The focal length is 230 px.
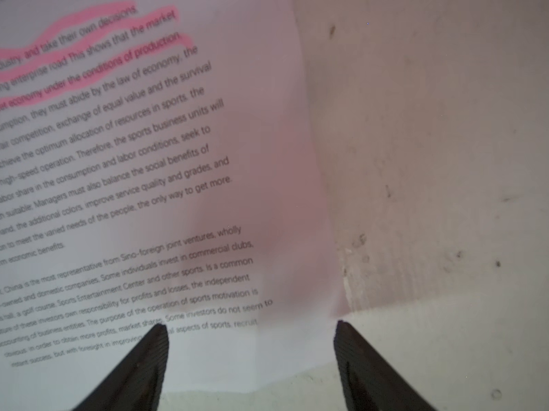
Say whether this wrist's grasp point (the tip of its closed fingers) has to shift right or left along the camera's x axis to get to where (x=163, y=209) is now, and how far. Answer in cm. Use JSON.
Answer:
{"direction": "left", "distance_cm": 3.6}

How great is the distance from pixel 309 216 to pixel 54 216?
11.2cm

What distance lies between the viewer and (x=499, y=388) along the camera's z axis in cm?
12.0

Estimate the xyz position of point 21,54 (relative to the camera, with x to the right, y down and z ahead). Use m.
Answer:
(-0.098, -0.055, 0.078)

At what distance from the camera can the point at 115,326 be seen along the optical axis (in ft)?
0.345

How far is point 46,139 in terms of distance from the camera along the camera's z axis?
8.5cm

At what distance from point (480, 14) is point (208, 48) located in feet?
0.304

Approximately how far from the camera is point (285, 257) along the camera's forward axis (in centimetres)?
10.1

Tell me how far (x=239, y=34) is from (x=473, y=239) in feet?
0.387

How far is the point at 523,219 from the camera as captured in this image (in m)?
0.101

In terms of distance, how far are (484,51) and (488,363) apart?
12.3 centimetres

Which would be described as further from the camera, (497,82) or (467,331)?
(467,331)

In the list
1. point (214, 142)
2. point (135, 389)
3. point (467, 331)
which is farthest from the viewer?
point (467, 331)

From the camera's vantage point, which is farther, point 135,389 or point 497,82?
point 497,82

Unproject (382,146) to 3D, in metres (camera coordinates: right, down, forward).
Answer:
(0.040, -0.021, 0.093)

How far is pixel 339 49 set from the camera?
8.5 centimetres

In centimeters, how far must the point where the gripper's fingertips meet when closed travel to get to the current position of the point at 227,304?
1.7

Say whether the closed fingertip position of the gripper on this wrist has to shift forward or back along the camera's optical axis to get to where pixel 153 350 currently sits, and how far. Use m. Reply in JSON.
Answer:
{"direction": "back", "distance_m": 0.018}

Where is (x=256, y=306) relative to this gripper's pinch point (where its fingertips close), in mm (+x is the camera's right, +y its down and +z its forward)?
(3, -7, 12)

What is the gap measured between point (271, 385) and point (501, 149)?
136 mm

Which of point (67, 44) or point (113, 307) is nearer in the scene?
point (67, 44)

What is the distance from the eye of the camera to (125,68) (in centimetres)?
8.1

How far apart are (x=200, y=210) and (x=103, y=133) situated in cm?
4.9

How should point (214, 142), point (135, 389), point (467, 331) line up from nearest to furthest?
point (135, 389) < point (214, 142) < point (467, 331)

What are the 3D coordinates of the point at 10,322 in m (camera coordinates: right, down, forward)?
(-0.134, 0.056, 0.102)

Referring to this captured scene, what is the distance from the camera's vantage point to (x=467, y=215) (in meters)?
0.100

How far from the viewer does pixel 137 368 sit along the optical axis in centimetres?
6.6
